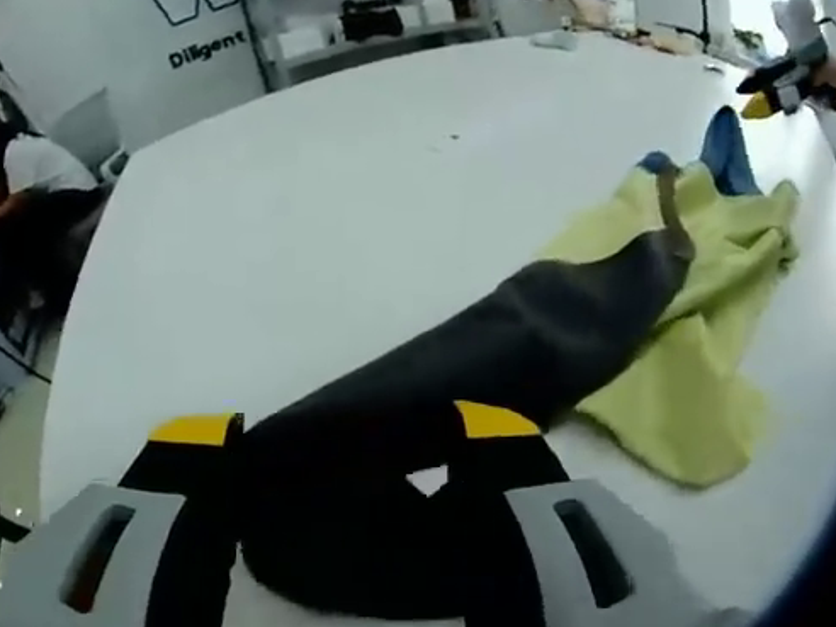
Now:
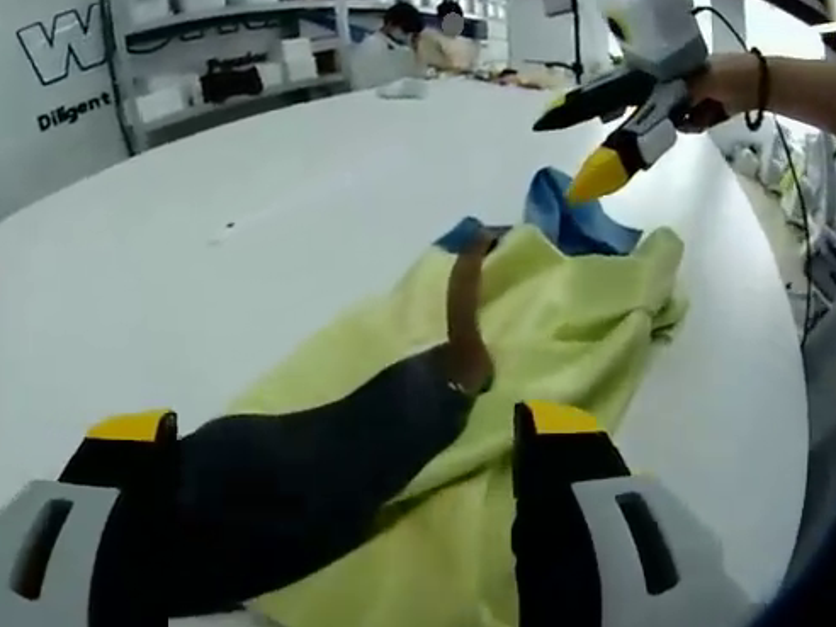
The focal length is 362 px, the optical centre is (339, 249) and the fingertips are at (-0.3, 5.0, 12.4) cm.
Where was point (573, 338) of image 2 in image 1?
[735, 243]
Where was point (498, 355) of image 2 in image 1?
[696, 241]
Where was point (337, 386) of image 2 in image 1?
[606, 248]
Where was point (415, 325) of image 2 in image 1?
[644, 214]
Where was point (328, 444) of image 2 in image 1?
[610, 283]
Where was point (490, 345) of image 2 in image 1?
[690, 234]
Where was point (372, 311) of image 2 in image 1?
[605, 209]
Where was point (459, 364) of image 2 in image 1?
[676, 242]
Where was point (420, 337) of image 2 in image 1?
[651, 221]
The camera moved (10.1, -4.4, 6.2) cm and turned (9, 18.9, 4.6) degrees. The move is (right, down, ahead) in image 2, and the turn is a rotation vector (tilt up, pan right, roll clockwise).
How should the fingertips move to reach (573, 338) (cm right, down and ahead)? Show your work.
Same point in image 1: (735, 243)
Lens distortion: too large to triangulate
Depth by eye ≈ 17.0 cm
Right of the camera ≈ 13.4 cm
Down from the camera ≈ 5.1 cm
Offset = (right, down, depth) − fingertips = (13.4, 5.1, 17.0) − (-0.3, 5.0, 12.4) = (13.7, 0.1, 4.6) cm
If I closed now, would that point be between the fingertips? no
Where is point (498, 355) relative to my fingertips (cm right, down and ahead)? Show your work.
Same point in image 1: (696, 241)
Lens distortion: too large to triangulate
Depth by eye ≈ 17.6 cm
Right of the camera ≈ 8.6 cm
Down from the camera ≈ 5.7 cm
Offset = (right, down, depth) − fingertips = (8.6, 5.7, 17.6) − (-0.3, 5.0, 12.4) = (8.9, 0.7, 5.2) cm
If I closed now, would that point be between the fingertips? no
